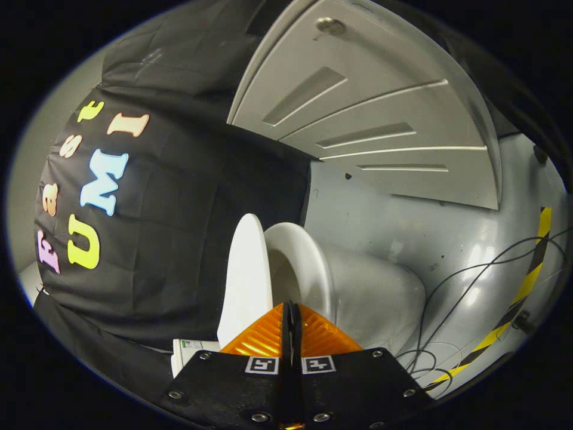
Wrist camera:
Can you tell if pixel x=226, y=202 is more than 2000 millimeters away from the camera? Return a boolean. False
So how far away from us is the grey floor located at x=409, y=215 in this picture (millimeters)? ~636 millimeters
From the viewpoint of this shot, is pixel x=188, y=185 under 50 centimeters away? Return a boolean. False
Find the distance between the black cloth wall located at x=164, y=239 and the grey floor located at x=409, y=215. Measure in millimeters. ~1129 millimeters
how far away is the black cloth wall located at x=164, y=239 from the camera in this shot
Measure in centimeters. ~86.9 centimeters
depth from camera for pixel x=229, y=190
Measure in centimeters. ~104.1 centimeters
